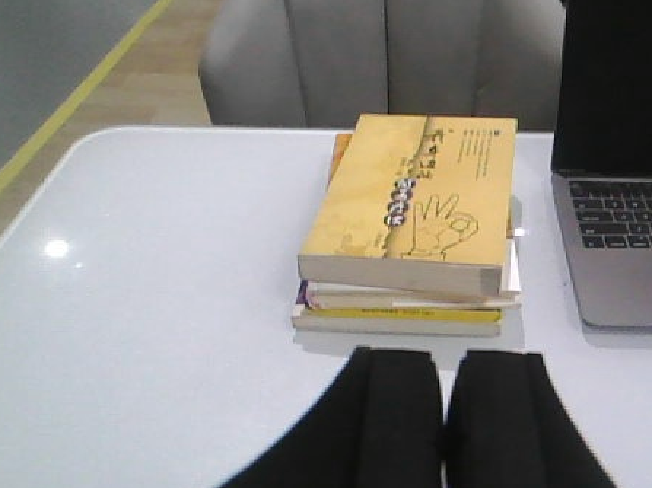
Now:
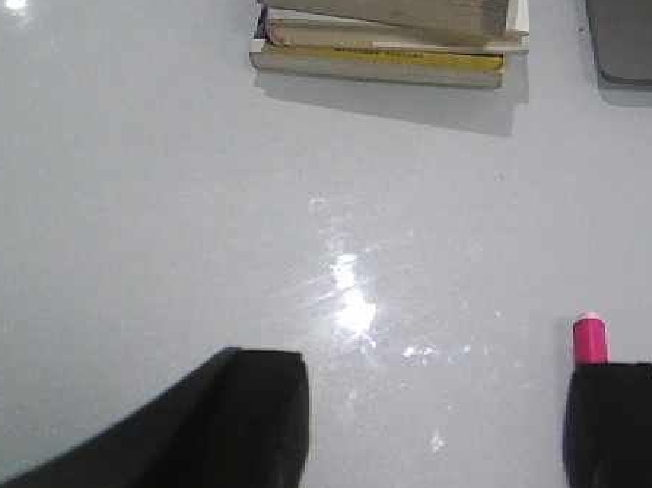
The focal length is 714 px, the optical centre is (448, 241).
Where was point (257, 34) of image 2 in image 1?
[298, 300]
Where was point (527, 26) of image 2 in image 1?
[518, 287]
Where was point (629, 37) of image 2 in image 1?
[605, 290]
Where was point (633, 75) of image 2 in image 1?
[611, 322]
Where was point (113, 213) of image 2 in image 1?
[172, 461]
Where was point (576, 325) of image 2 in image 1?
out of view
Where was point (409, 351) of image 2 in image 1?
out of view
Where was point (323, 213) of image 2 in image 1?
hidden
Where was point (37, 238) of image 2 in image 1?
[107, 486]
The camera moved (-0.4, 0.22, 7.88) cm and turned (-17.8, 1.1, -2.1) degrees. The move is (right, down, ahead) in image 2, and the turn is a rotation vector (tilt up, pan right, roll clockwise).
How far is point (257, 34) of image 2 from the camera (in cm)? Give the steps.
In image 1: (298, 300)
Lens distortion: small
Without the rotation = (298, 300) rotated by (17.8, -1.1, 2.1) degrees = (282, 69)
Disparity in y = 69 - 34 = 35 px
Pixels from centre = 69 - 241 = -172 px
Depth = (focal length * move down - pixels from centre * move ahead) / disparity = (714 * 0.22 - (-172) * 7.88) / 35 = (157.08 - (-1355.36)) / 35 = 1512.44 / 35 = 43.2 cm
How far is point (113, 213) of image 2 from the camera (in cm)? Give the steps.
In image 1: (172, 461)
Lens distortion: small
Without the rotation = (172, 461) rotated by (17.8, -1.1, 2.1) degrees = (165, 223)
Disparity in x = 165 - 113 = 52 px
Pixels from centre = 165 - 448 = -283 px
Depth = (focal length * move right - pixels from centre * move ahead) / disparity = (714 * (-0.4) - (-283) * 7.88) / 52 = (-285.6 - (-2230.04)) / 52 = 1944.44 / 52 = 37.4 cm
